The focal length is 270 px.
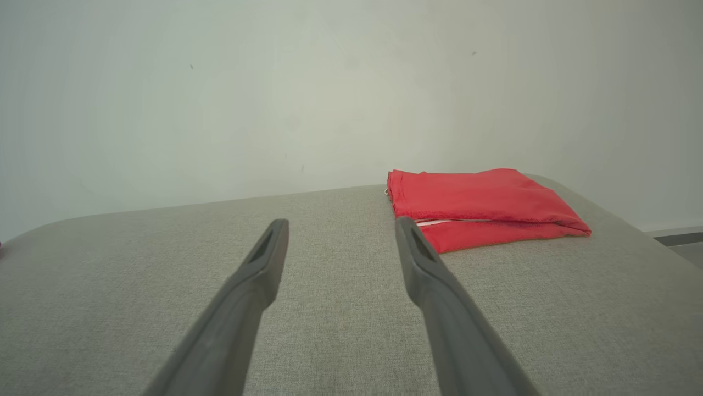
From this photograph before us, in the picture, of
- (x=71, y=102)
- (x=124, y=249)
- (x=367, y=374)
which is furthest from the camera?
(x=71, y=102)

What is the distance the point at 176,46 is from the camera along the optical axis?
529 millimetres

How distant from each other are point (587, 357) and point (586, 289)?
72 mm

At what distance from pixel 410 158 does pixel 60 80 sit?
809 millimetres

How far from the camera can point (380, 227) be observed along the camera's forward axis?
0.340 meters

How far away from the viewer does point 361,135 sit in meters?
0.598

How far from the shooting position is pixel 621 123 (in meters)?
0.566

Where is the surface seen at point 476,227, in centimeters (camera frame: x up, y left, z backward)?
(-1.0, -13.6, -29.4)

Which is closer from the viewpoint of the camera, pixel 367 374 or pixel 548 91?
pixel 367 374

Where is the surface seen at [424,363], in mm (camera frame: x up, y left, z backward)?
(-105, -51, -191)

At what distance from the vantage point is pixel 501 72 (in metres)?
0.536

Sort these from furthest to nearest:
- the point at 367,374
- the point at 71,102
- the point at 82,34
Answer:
1. the point at 71,102
2. the point at 82,34
3. the point at 367,374

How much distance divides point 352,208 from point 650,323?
32.2 centimetres

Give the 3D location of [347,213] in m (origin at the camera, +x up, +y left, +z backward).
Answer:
(0.008, 0.007, -0.384)

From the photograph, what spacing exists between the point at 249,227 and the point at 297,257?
11.4 centimetres

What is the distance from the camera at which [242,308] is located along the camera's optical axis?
0.072 metres

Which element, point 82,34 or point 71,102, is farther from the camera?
point 71,102

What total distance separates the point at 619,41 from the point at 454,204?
1.850ft

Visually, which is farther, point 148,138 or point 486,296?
point 148,138

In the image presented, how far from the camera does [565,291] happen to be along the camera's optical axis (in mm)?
229

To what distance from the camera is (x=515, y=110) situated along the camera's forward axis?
567 millimetres

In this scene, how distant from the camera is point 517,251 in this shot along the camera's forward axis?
0.278 metres

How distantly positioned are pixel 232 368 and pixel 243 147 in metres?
0.629
